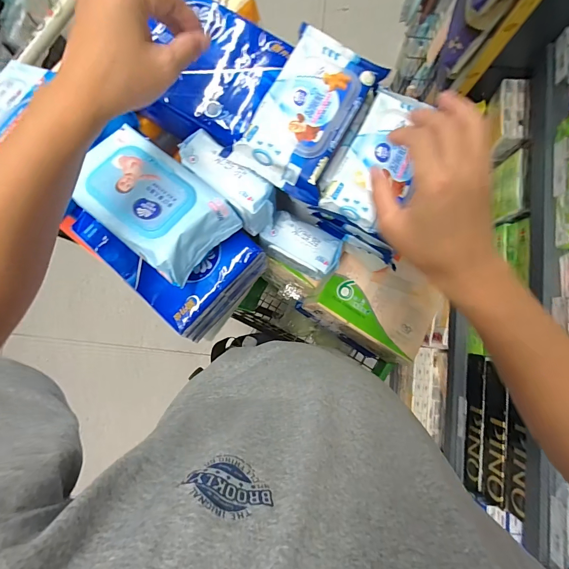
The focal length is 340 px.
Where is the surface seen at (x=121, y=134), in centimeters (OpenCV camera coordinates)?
(-19.0, -17.4, 39.2)

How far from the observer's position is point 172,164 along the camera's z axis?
38.5cm

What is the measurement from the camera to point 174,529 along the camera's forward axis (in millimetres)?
158

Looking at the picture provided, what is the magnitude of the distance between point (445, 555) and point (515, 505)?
68.7cm

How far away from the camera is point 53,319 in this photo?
1.339 metres

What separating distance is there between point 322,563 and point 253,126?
1.229 ft

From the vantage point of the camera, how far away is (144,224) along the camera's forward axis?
1.177 ft

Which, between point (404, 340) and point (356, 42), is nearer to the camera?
point (404, 340)

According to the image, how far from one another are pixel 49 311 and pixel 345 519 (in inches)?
58.44

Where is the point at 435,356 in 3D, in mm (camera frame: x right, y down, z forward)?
(493, 236, 1100)

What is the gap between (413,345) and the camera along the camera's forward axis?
1.905 ft

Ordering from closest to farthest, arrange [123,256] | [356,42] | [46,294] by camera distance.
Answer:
[123,256] → [46,294] → [356,42]

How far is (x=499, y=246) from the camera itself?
0.822m

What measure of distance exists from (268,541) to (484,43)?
2.702 feet

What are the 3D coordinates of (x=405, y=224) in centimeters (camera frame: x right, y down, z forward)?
(9.7, -4.8, 27.0)

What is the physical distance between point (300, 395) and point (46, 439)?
199mm

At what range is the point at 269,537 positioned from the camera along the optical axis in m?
0.169

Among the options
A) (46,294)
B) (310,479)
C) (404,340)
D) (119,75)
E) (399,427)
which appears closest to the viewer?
(310,479)

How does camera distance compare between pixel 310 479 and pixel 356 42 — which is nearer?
pixel 310 479

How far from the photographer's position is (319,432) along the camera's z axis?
9.98 inches

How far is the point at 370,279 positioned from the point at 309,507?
0.435 m

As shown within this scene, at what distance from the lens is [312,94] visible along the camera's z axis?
1.207 ft

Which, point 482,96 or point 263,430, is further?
point 482,96
